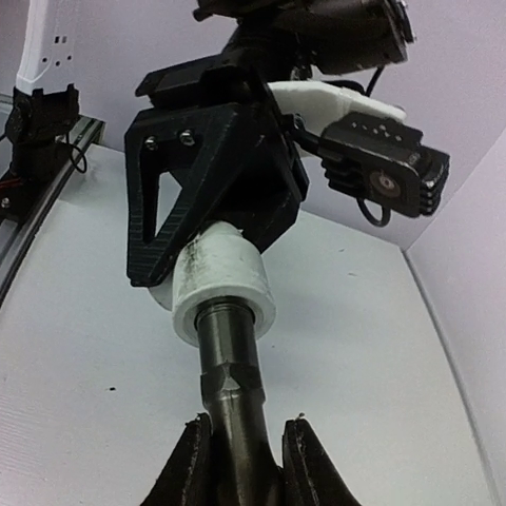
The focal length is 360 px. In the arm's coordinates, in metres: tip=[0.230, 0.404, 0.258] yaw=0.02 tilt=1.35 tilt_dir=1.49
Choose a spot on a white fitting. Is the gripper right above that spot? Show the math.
White fitting: at (219, 264)
Where the gripper would land: (254, 435)
Offset right in the image ≈ -0.017 m
Offset up in the image ≈ 0.055 m
Image right, in the arm's axes = (cos(yaw), sin(yaw)) = (cos(0.02), sin(0.02)) = (1.000, 0.020)
Image up, in the arm's axes = (-sin(yaw), cos(yaw)) = (-0.020, 1.000)
Move = offset right * image right + offset up * image up = -0.017 * (1.000, 0.020) + 0.055 * (-0.020, 1.000) = (-0.018, 0.055) m
New position = tip + move = (0.230, 0.404) + (-0.018, 0.055) = (0.212, 0.459) m
Length of the move = sqrt((-0.018)^2 + 0.055^2) = 0.058 m
Lined up (within 0.02 m)? 0.058 >= 0.02, so no
